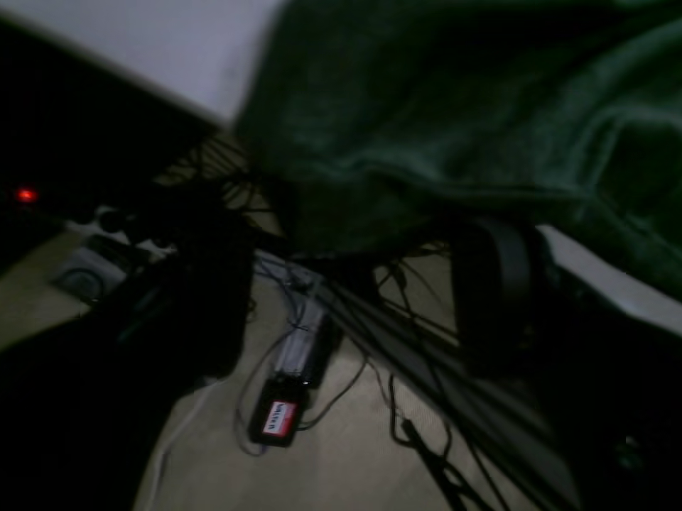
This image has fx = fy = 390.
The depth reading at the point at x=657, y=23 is 5.1 inches.
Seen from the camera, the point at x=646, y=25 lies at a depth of 5.1 inches.
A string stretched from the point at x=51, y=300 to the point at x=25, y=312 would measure 1.8 inches.
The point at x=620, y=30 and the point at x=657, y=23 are 0.7 inches apart.
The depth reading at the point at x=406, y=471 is 42.1 inches.
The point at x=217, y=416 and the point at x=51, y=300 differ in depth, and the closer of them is the point at x=51, y=300.
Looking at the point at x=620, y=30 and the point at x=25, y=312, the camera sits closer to the point at x=620, y=30.
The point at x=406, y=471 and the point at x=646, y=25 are 46.0 inches apart.
